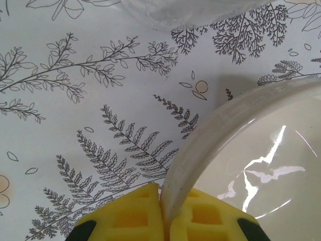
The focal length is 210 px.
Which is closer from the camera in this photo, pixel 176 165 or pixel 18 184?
pixel 176 165

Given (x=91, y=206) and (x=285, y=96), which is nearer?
(x=285, y=96)

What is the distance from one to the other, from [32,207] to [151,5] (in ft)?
0.427

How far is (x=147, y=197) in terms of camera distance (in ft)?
0.260

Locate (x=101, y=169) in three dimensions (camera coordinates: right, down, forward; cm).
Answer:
(-3.4, 2.8, 12.3)

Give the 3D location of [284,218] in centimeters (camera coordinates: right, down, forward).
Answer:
(7.5, 5.9, 12.7)

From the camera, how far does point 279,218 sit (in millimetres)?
127

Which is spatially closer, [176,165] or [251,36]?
[176,165]

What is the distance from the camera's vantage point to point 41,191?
0.395 feet

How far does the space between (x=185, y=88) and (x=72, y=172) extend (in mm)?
80

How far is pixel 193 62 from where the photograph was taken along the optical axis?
0.120 m

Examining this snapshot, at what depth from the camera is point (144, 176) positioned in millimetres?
128

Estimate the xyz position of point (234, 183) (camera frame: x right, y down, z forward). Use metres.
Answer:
(0.042, 0.036, 0.120)

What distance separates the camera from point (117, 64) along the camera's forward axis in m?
0.114

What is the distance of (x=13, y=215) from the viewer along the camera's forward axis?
12.1cm

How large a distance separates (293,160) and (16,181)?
157 mm

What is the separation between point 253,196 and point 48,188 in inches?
4.67

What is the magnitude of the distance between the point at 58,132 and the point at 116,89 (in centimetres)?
3.9

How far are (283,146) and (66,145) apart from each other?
12.1 centimetres

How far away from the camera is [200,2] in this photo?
0.114m

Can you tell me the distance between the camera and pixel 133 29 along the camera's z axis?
4.39 inches
